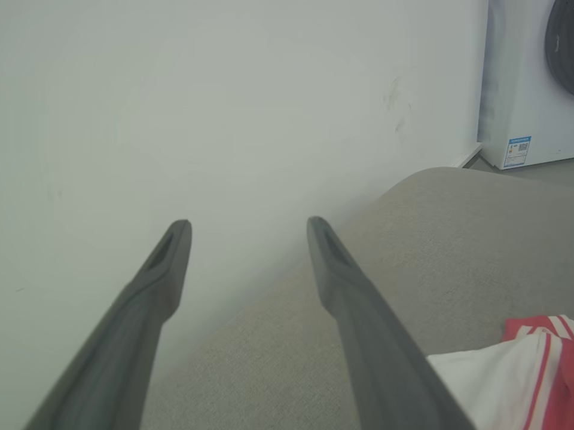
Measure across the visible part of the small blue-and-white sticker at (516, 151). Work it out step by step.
True size ~ 10.5 cm
Opposite edges: (514, 166), (520, 137)
Size in pixels = sqrt((520 - 514)**2 + (166 - 137)**2) = 30 px
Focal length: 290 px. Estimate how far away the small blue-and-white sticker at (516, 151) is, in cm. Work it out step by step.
Depth = focal length * true size / size in pixels = 290 * 10.5 / 30 = 101.5 cm
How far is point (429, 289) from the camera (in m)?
0.368
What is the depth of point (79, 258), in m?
0.412
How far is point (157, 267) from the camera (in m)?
0.084
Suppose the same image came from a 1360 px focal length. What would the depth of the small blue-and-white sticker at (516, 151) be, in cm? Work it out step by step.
Depth = focal length * true size / size in pixels = 1360 * 10.5 / 30 = 476.0 cm
